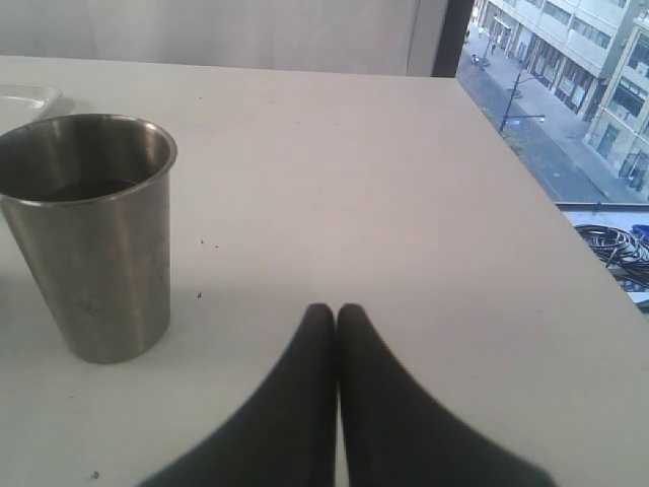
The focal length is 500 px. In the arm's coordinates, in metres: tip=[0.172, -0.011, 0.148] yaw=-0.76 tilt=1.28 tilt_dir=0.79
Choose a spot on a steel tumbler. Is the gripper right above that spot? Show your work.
Steel tumbler: pixel (89, 233)
Spot straight below the gripper: below the image
Gap right in the image ≈ -0.105 m
Gap up in the image ≈ 0.110 m
Image right, in the arm's axes = (cos(yaw), sin(yaw)) = (cos(-0.76), sin(-0.76)) = (0.725, -0.689)
Image up, in the arm's axes = (-sin(yaw), cos(yaw)) = (0.689, 0.725)
Move = gap right × image right + gap up × image up = -0.105 × (0.725, -0.689) + 0.110 × (0.689, 0.725) = (0.000, 0.152) m
New position = tip + move = (0.172, -0.011) + (0.000, 0.152) = (0.172, 0.141) m
Distance to move = √(0.000² + 0.152²) = 0.152 m
Lined up (within 0.02 m)? 0.152 ≥ 0.02, so no
